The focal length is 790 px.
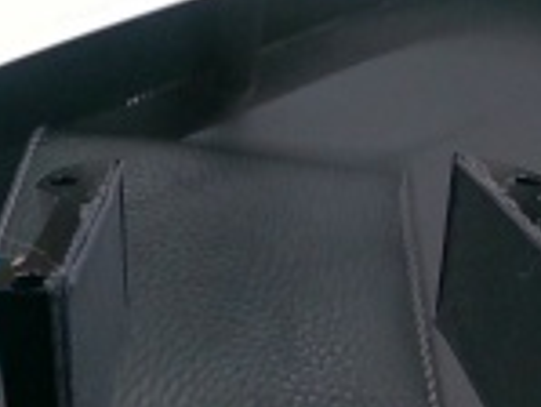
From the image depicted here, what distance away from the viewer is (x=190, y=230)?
192mm

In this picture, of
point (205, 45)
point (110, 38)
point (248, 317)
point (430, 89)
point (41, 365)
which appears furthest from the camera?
point (430, 89)

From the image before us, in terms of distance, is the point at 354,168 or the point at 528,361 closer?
the point at 528,361

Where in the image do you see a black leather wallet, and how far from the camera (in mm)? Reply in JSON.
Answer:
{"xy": [266, 379], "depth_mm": 172}

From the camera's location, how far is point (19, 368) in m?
0.081

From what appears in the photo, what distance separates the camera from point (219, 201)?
0.653 feet

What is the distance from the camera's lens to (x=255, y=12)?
223 mm

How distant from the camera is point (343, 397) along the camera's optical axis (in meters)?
0.172

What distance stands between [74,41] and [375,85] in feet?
0.322

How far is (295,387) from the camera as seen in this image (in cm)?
17.2

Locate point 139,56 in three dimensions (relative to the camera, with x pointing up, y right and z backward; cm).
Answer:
(4.1, -3.7, -22.0)

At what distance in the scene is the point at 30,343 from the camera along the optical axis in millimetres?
80

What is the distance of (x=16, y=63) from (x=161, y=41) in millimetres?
43

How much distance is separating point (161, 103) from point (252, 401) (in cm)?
9.9

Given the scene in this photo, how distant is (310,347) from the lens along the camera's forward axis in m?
0.179

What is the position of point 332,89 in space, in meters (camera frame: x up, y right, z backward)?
(0.036, 0.019, -0.251)

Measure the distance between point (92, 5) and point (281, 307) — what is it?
0.531 feet

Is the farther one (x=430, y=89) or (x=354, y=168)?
(x=430, y=89)
